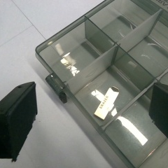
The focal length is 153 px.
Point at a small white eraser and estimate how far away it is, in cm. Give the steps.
Location: (106, 103)
Edge pixels: (99, 117), (116, 87)
Apparent size = √((116 − 99)² + (117 − 87)²) = 34 px
Physical size ≈ 3.8 cm
Depth = focal length × physical size / apparent size = 153 × 3.8 / 34 = 17.1 cm
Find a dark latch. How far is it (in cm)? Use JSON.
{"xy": [58, 87], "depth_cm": 13.9}
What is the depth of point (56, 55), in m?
0.18
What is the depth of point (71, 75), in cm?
17.9
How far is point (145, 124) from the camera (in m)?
0.15
